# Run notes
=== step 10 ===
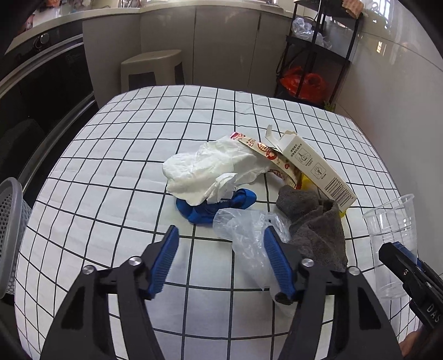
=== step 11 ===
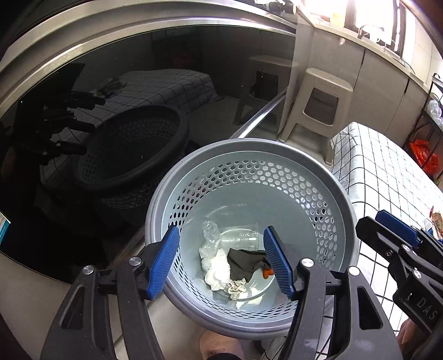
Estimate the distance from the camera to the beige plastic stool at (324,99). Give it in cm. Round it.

65 centimetres

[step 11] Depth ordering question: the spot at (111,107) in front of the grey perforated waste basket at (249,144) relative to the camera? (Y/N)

N

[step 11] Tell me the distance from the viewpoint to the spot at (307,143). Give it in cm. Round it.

94 centimetres

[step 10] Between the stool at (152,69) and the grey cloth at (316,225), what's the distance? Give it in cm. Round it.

81 centimetres

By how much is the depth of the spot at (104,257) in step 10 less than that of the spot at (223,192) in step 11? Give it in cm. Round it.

18 centimetres

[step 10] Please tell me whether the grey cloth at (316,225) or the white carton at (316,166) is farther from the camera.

The white carton

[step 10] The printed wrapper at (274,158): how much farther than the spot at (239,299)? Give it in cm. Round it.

5 centimetres

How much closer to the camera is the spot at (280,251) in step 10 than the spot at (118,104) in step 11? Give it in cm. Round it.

33 centimetres

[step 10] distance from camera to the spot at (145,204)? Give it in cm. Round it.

17 centimetres

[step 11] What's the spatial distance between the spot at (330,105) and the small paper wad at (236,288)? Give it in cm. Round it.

87 centimetres

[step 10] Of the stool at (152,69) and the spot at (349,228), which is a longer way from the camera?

The stool at (152,69)

